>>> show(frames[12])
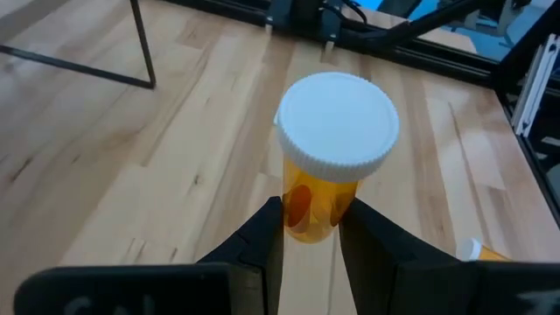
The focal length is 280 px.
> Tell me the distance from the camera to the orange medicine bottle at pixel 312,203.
roughly 7.7 cm
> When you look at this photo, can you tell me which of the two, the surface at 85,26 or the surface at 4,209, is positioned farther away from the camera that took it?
the surface at 85,26
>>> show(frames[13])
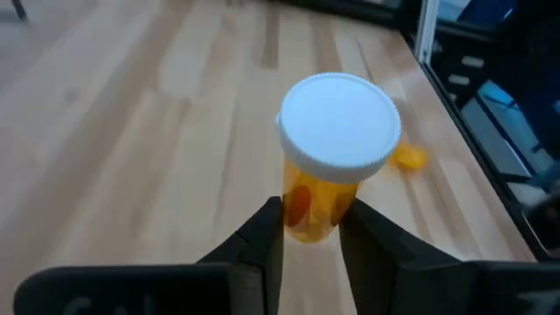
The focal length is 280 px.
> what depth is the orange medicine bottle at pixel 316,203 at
roughly 7.5 cm
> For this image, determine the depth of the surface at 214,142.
roughly 25.3 cm
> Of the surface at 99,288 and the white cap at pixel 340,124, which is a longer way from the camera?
the white cap at pixel 340,124
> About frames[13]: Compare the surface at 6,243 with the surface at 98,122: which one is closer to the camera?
the surface at 6,243
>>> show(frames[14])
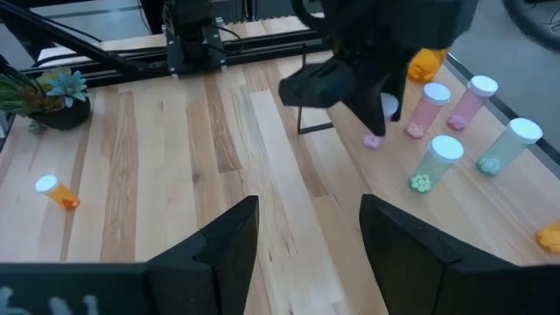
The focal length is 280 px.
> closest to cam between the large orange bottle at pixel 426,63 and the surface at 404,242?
the surface at 404,242
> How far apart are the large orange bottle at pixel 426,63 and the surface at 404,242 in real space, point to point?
roughly 36.7 cm
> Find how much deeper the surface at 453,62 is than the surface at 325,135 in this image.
roughly 157.5 cm
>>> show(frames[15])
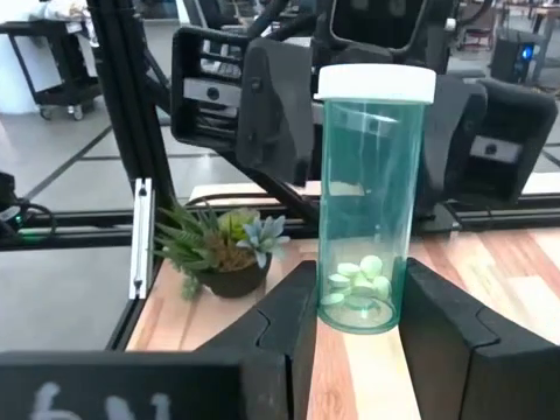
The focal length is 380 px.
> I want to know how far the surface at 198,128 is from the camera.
roughly 20.5 cm
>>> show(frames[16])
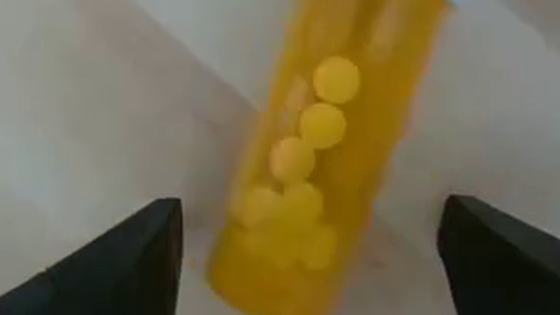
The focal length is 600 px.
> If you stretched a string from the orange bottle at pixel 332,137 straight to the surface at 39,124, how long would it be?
roughly 5.6 cm
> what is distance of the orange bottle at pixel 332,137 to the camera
roughly 9.5 cm
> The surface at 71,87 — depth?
roughly 10.9 cm
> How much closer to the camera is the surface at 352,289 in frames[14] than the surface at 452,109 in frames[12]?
7.5 cm
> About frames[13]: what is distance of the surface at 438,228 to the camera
roughly 24.2 cm
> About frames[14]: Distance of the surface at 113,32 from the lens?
roughly 230.1 cm
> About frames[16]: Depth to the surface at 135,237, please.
roughly 8.7 cm
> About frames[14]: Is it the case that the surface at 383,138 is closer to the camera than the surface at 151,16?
yes
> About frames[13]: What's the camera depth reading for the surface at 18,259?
roughly 16.2 cm
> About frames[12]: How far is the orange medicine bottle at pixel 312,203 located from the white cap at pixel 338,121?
roughly 2.7 cm
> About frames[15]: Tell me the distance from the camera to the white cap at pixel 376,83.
roughly 8.2 cm
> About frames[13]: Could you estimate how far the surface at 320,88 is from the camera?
roughly 6.4 cm
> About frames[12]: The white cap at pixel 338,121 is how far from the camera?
roughly 5.9 cm
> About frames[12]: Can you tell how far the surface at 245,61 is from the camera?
roughly 41.7 cm
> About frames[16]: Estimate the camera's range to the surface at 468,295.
roughly 9.7 cm
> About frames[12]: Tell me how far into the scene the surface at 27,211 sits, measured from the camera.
roughly 23.9 cm
